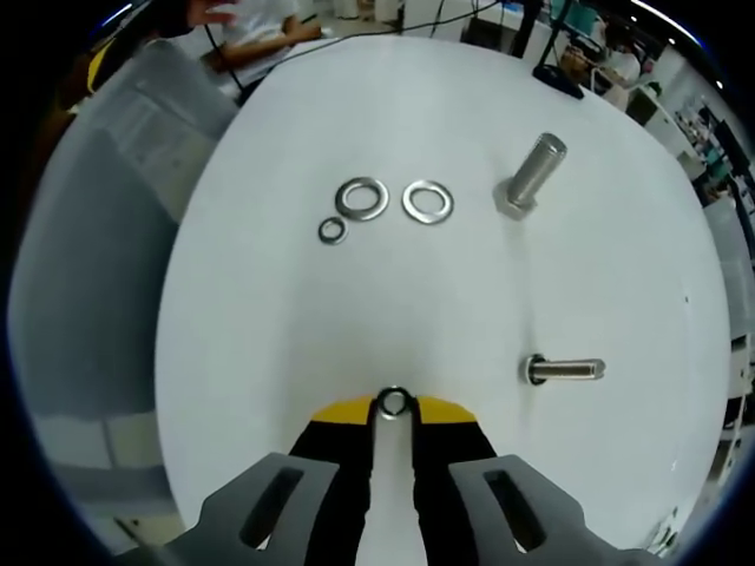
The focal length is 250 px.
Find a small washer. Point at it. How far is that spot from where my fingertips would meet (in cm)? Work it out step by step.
Where the fingertips would meet: at (393, 402), depth: about 12.5 cm
Small washer: at (420, 185), depth: about 16.2 cm
Forward = object depth - fingertip depth = 16.2 - 12.5 = 3.7 cm
Right of the fingertips: about 2.0 cm
Down from the fingertips: about -13.3 cm
Straight-line distance = sqrt(forward^2 + right^2 + down^2) = sqrt(3.7^2 + 2.0^2 + (-13.3)^2) = 13.9 cm
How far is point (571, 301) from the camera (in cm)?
14.2
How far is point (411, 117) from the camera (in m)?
0.187
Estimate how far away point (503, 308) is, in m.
0.140
